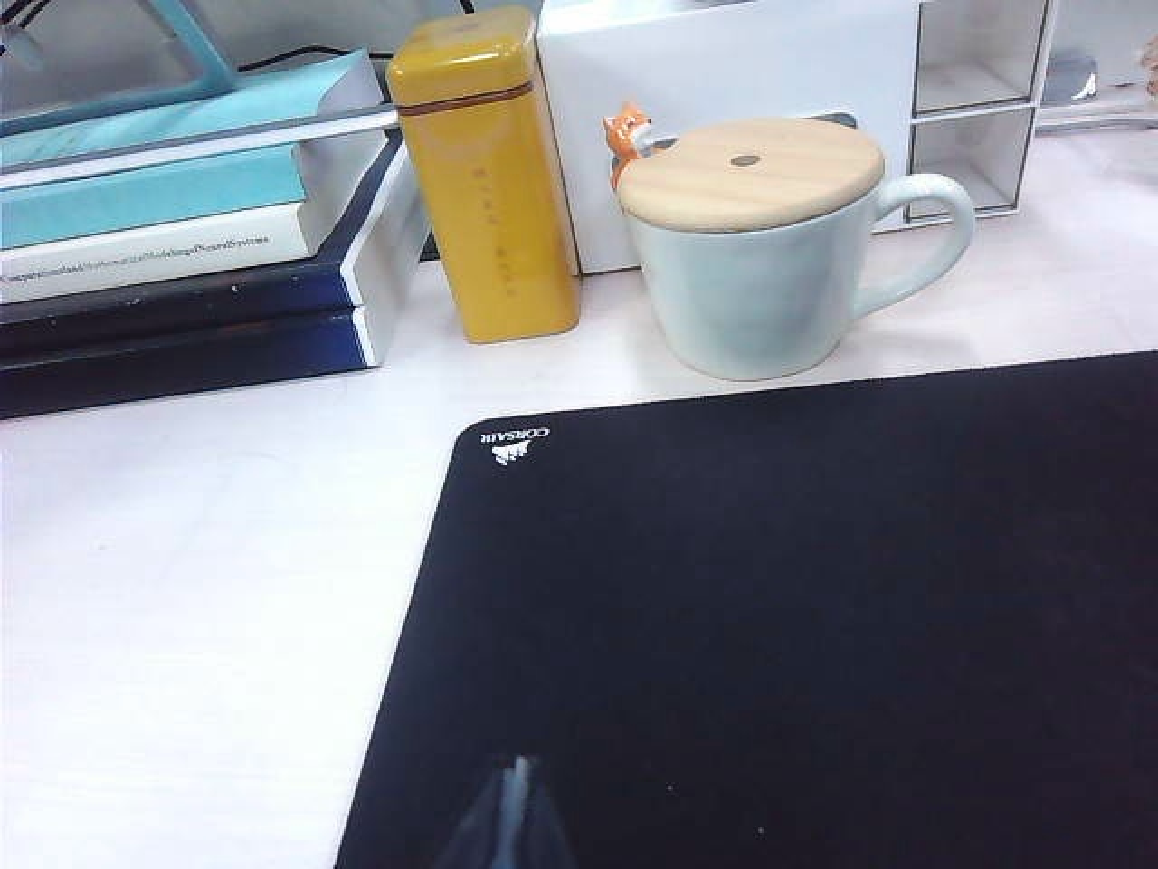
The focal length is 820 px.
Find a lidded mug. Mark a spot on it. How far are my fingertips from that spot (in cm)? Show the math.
Where the fingertips would meet: at (512, 752), depth ≈ 9.6 cm
Lidded mug: at (760, 254), depth ≈ 29.1 cm
Forward = object depth - fingertip depth = 29.1 - 9.6 = 19.5 cm
Right of the fingertips ≈ 7.0 cm
Down from the fingertips ≈ -10.0 cm
Distance = sqrt(forward^2 + right^2 + down^2) = sqrt(19.5^2 + 7.0^2 + (-10.0)^2) = 23.0 cm
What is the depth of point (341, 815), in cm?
22.3
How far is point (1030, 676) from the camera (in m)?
0.21
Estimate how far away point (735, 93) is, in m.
0.37
